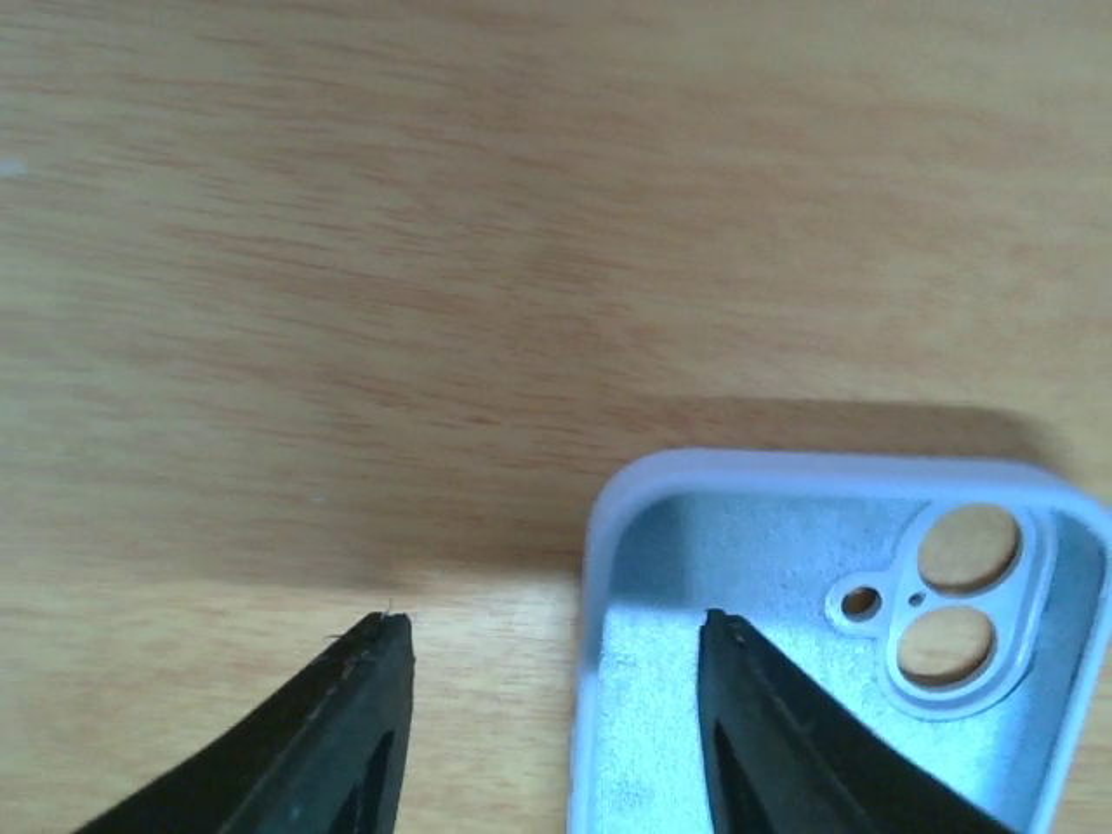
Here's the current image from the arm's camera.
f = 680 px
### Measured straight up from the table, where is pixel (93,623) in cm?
0.0 cm

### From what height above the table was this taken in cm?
9.5 cm

